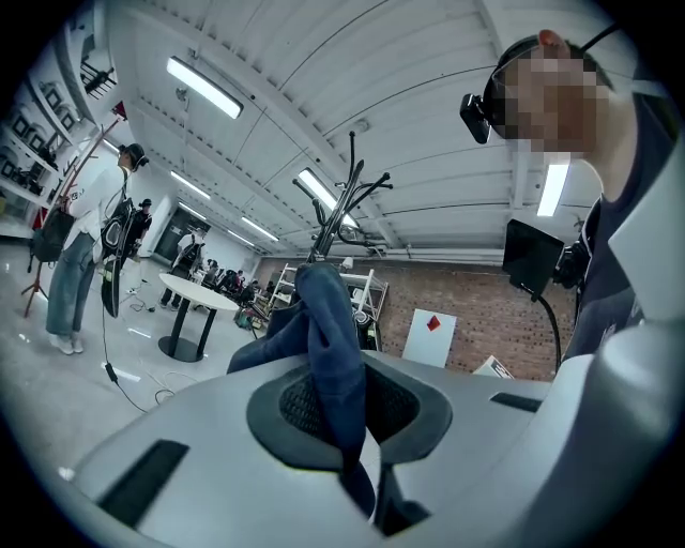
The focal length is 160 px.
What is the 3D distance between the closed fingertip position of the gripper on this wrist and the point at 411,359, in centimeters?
214.1

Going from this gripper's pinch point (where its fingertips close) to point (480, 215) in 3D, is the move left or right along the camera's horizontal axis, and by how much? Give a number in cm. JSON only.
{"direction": "right", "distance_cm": 191.9}

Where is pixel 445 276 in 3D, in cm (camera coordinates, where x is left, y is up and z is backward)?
(-176.6, -9.6, -248.9)

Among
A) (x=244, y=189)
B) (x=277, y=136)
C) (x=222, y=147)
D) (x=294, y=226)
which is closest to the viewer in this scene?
(x=277, y=136)

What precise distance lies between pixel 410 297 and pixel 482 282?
1225 millimetres

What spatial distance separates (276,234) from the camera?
4.854 meters

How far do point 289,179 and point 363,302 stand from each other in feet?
7.998

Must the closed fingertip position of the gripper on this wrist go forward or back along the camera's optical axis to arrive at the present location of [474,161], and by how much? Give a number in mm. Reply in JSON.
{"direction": "forward", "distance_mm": 1105}

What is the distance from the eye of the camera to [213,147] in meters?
2.034

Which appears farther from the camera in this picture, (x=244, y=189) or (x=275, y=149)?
(x=244, y=189)

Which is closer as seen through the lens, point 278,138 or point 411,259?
point 278,138

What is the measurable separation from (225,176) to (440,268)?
4.809 meters

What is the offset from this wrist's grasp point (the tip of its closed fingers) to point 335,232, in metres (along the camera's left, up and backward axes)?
(0.031, 0.179, -0.408)

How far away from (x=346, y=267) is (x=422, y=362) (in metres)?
2.184

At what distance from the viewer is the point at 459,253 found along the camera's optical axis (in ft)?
6.971

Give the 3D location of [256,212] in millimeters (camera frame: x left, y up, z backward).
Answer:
(2445, 1670, -4131)

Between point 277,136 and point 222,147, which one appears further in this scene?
point 222,147

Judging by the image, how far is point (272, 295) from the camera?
4.410 meters

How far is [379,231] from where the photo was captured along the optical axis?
10.172 ft

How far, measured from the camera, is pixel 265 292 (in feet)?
15.963

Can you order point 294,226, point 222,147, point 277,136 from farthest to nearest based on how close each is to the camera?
point 294,226
point 222,147
point 277,136

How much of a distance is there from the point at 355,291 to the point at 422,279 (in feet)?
4.138

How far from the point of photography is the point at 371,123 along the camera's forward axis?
131.1 centimetres

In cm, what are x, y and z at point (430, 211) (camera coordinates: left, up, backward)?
(-131.6, 89.2, -215.5)

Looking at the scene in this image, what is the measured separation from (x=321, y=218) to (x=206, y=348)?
8.394 feet

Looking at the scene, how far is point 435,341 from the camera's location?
1.699 metres

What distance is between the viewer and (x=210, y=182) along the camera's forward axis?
10.390 feet
